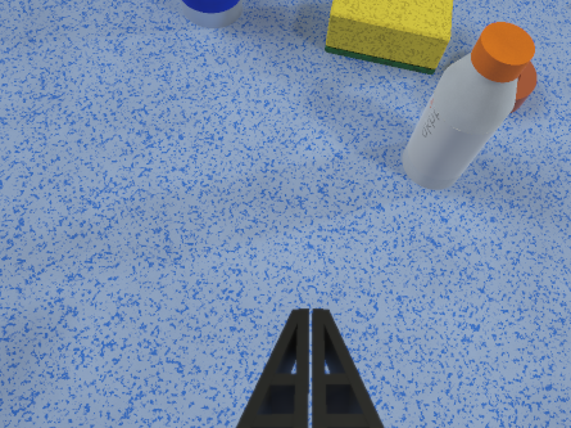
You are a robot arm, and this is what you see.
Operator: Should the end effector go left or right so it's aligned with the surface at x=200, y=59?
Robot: left
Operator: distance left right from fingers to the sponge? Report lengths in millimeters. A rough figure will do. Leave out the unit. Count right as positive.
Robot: +63
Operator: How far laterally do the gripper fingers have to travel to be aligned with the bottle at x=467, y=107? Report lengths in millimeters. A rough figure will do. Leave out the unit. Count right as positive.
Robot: +91
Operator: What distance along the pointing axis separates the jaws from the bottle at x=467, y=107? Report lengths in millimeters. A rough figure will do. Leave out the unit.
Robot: 165
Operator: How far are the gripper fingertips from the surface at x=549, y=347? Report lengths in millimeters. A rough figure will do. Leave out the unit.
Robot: 241
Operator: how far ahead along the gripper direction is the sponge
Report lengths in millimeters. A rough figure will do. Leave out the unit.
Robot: 287
